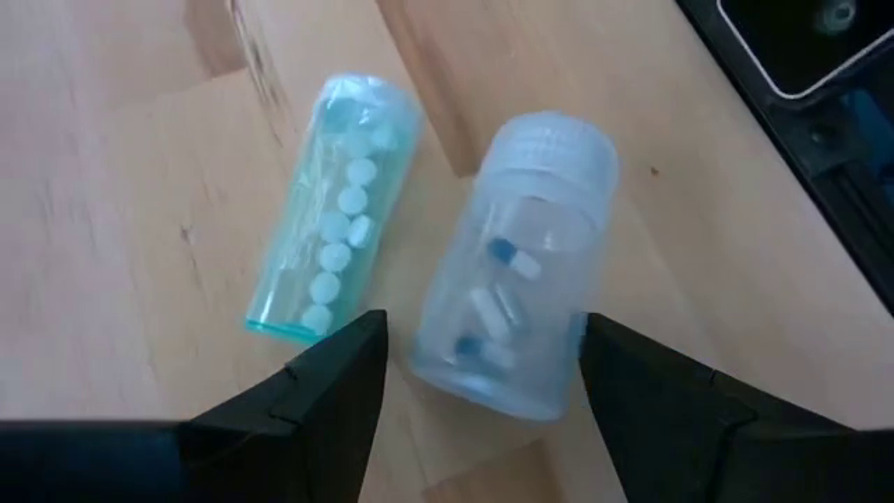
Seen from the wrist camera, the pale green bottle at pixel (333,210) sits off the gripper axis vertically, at 28 mm up.
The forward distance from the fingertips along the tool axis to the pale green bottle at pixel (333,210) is 10 mm.
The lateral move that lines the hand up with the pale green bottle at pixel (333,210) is 38 mm to the left.
